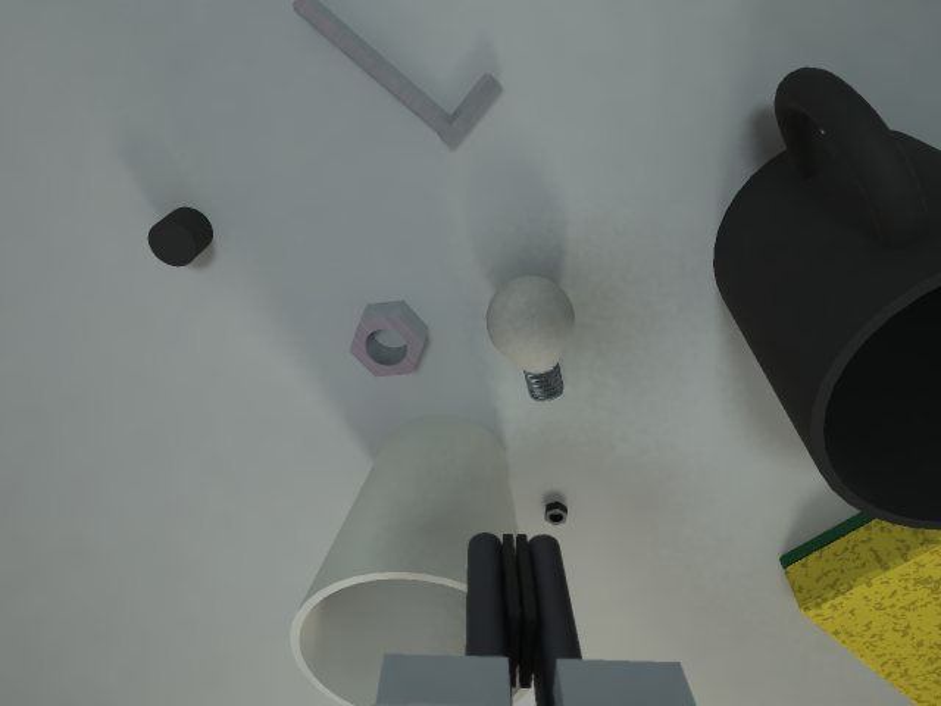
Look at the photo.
[INFO] TCP delta to the hex key at 397,81: Left by 3.1 cm, up by 8.9 cm and forward by 12.3 cm
[INFO] the nut at 381,353 lateral offset from the gripper axis: Left by 4.4 cm
[INFO] axial distance tip to the spot at 660,528: 16.3 cm
[INFO] required lateral move for the mug at 840,289: Right
[INFO] distance, fingertips to the cup at 406,537: 9.5 cm
[INFO] forward distance from the fingertips along the tool axis to the nut at 381,353: 14.5 cm
